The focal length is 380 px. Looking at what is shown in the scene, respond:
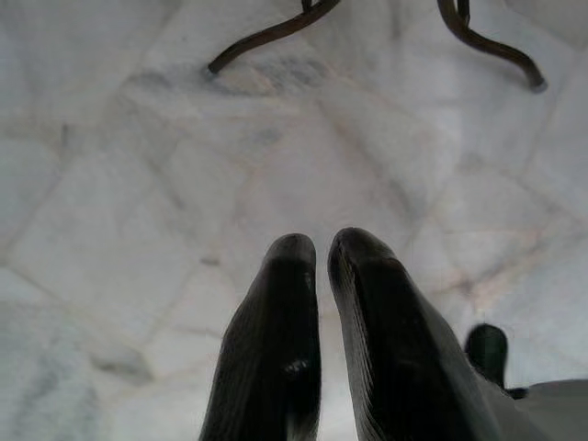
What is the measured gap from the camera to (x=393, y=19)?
780 mm

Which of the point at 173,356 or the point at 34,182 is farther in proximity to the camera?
the point at 34,182

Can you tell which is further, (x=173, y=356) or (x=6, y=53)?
(x=6, y=53)

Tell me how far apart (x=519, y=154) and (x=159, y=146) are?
729 millimetres

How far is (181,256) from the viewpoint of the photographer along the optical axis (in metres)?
0.72

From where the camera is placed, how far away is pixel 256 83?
2.534 feet

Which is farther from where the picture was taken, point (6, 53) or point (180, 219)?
point (6, 53)

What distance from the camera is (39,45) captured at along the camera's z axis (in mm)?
858

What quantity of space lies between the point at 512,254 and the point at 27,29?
1.16 m

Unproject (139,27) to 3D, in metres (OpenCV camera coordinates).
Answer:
(-0.366, -0.437, 0.853)

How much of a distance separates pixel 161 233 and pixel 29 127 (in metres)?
0.44

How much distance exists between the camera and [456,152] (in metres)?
0.72

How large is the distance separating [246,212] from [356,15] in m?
0.47

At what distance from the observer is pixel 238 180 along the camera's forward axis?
732 millimetres

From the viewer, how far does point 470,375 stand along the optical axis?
0.211 ft

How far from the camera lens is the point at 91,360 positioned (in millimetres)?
701

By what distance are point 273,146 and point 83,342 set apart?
0.53 metres

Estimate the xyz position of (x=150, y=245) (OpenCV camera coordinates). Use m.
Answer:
(-0.291, 0.056, 0.732)

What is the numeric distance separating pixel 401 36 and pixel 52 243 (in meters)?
0.86

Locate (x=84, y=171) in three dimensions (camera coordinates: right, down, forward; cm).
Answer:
(-47.3, -10.1, 82.3)

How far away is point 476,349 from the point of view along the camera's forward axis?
670 millimetres
